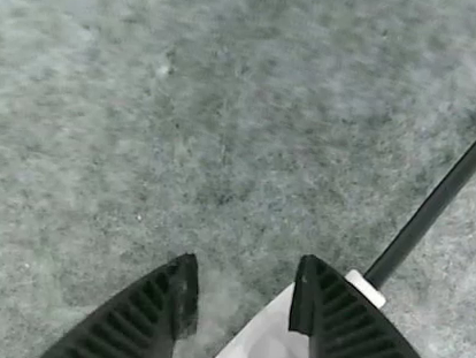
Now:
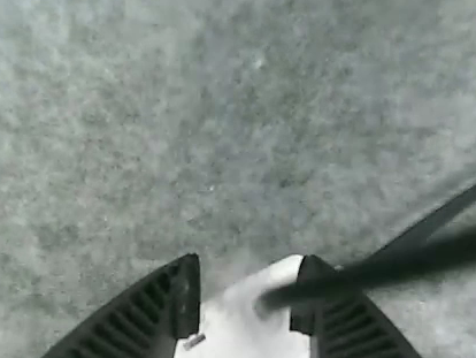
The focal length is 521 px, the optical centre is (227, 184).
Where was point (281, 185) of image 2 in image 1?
[218, 204]
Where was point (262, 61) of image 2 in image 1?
[171, 66]
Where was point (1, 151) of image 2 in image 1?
out of view
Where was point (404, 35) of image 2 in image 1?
[333, 10]
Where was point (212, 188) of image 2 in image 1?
[139, 217]
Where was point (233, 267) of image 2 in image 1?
hidden
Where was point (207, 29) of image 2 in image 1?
[99, 38]
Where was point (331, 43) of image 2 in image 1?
[248, 33]
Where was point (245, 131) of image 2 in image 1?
[166, 149]
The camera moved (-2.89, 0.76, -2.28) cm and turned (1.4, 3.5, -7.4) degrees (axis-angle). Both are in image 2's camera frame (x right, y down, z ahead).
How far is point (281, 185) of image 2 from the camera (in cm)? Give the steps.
Same point in image 1: (218, 204)
Lens distortion: small
Corrected for the turn = (218, 204) rotated by (-1.4, -3.5, 7.4) degrees = (183, 213)
Parallax in x = 183 − 281 = -98 px
Pixels from centre = 183 − 227 = -44 px
Depth = (focal length × move right − pixels from centre × move ahead) / parallax = (521 × (-2.89) − (-44) × (-2.28)) / (-98) = (-1505.69 − 100.32) / (-98) = -1606.01 / (-98) = 16.4 cm
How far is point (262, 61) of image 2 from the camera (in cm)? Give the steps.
Same point in image 1: (171, 66)
Lens distortion: small
Corrected for the turn = (171, 66) rotated by (-1.4, -3.5, 7.4) degrees = (154, 70)
Parallax in x = 154 − 262 = -108 px
Pixels from centre = 154 − 227 = -73 px
Depth = (focal length × move right − pixels from centre × move ahead) / parallax = (521 × (-2.89) − (-73) × (-2.28)) / (-108) = (-1505.69 − 166.44) / (-108) = -1672.13 / (-108) = 15.5 cm
